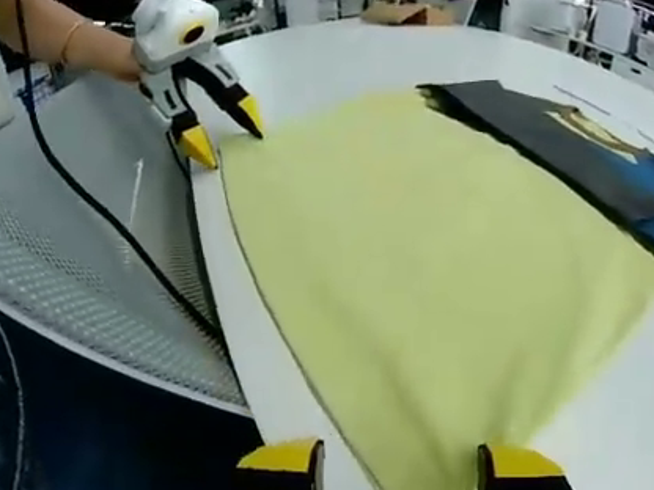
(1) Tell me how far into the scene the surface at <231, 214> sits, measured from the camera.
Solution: 24.3cm
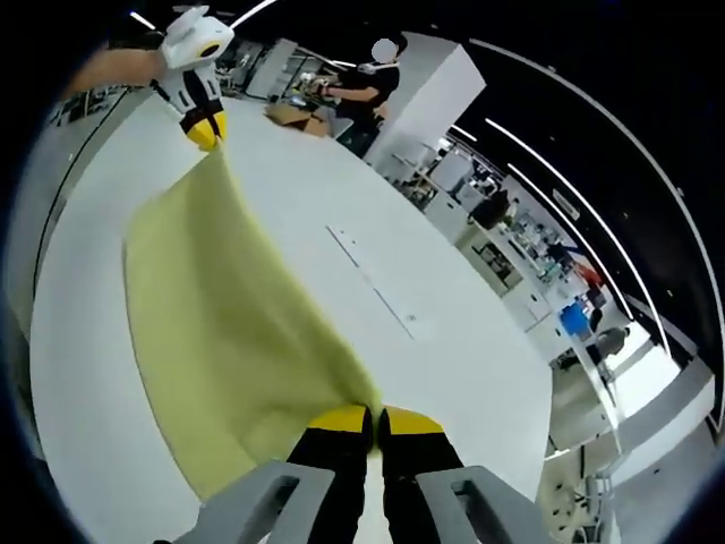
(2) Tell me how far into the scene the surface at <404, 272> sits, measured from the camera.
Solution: 52.6cm
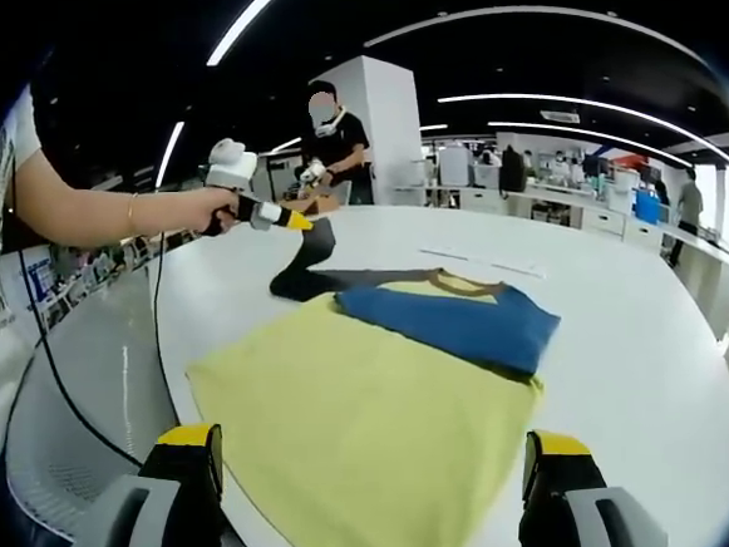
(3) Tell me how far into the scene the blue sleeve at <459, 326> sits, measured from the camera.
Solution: 30.3cm
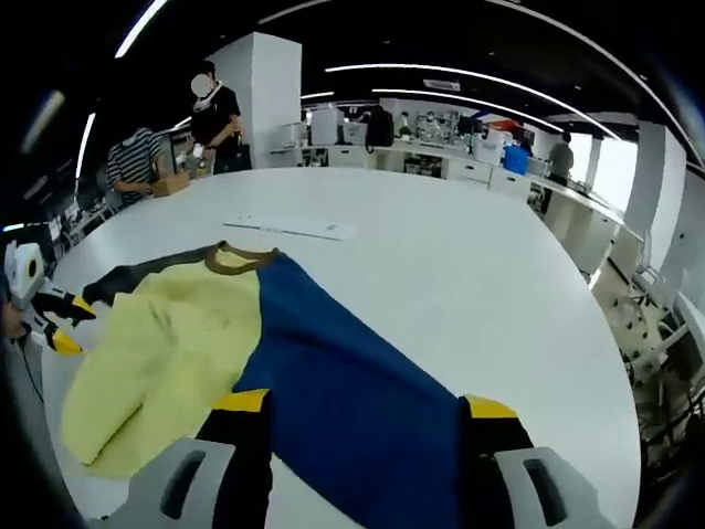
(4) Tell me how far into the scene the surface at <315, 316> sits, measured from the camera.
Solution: 21.3cm
